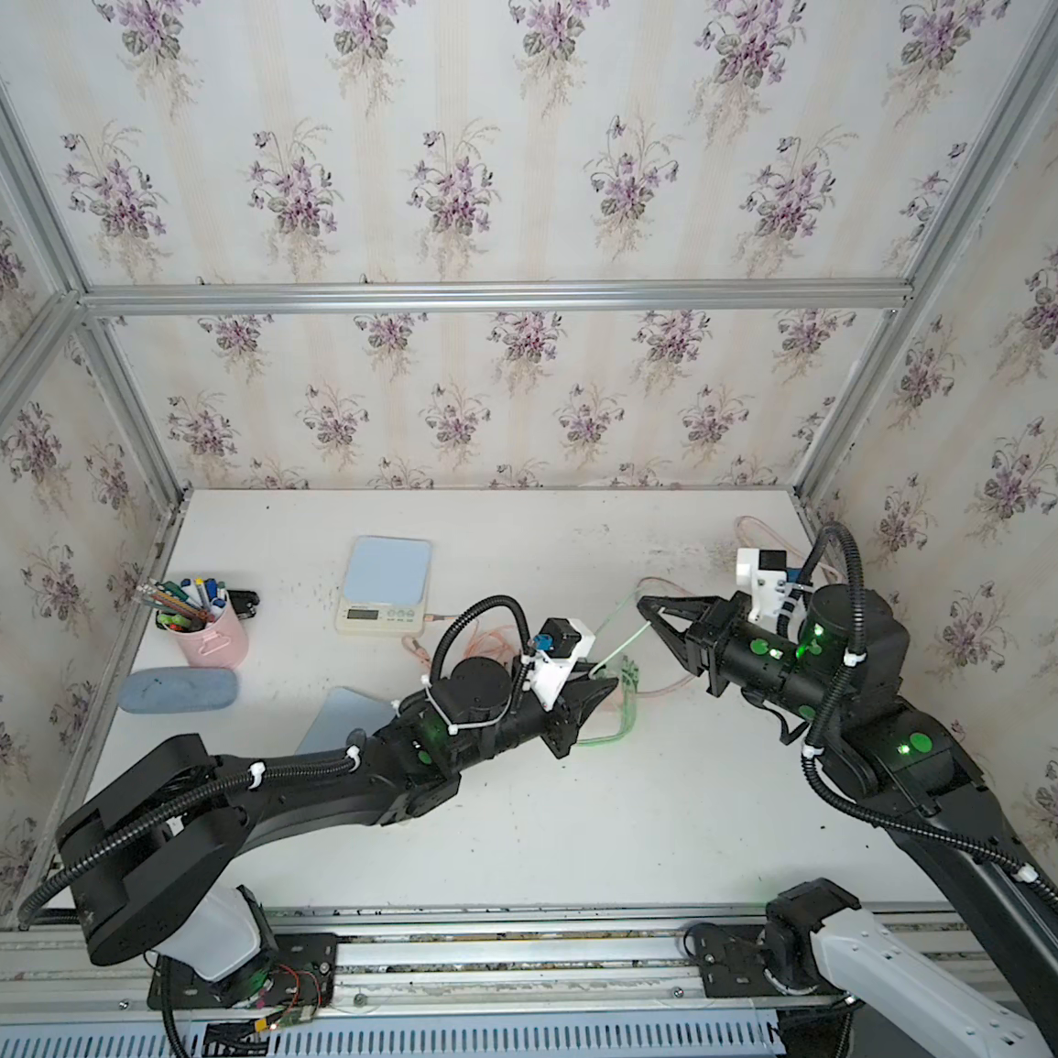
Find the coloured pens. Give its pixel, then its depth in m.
(187, 604), 0.940 m
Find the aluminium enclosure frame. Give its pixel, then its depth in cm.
(904, 299), 96.0 cm
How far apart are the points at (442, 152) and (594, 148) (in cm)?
19.4
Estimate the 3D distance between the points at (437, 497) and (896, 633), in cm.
85.0
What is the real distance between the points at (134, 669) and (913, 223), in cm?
126.2
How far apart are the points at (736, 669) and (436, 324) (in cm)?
69.2
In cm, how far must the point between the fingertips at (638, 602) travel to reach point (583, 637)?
7.6
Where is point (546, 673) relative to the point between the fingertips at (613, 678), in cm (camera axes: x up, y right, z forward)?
2.0, -8.3, -8.2
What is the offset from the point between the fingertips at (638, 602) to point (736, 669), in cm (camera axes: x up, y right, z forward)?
-5.3, 6.6, -8.5
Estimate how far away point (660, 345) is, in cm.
106.3
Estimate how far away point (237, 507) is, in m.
1.205
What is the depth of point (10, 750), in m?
0.830
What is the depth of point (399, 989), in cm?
73.3
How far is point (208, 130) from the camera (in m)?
0.823
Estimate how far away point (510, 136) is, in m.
0.847
